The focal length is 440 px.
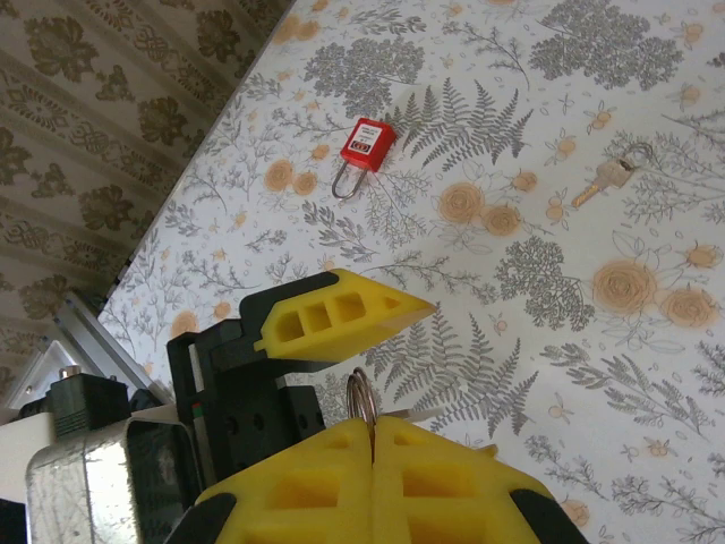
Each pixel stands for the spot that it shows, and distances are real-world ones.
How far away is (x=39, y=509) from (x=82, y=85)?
559mm

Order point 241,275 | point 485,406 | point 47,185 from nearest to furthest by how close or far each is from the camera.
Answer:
1. point 485,406
2. point 241,275
3. point 47,185

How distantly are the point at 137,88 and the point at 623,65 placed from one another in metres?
0.548

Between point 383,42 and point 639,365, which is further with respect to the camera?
point 383,42

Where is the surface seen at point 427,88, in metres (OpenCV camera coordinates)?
(0.063, -0.187, 0.451)

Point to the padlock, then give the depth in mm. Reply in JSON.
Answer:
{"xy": [368, 144], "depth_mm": 436}

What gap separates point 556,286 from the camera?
1.126 ft

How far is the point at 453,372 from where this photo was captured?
1.172 feet

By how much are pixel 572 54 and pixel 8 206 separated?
62.6cm

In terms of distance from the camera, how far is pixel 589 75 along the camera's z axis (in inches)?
15.04

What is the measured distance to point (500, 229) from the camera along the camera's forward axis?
1.232 feet

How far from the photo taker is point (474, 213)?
0.390 m

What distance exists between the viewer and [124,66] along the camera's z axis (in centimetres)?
53.7

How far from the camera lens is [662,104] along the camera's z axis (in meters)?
0.349

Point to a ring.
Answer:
[647, 150]

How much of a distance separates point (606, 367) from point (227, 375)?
26.9 cm

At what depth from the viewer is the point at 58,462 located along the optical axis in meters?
0.103

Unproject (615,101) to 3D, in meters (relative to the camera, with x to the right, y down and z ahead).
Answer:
(0.209, -0.142, 0.366)

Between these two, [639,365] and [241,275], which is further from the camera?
[241,275]
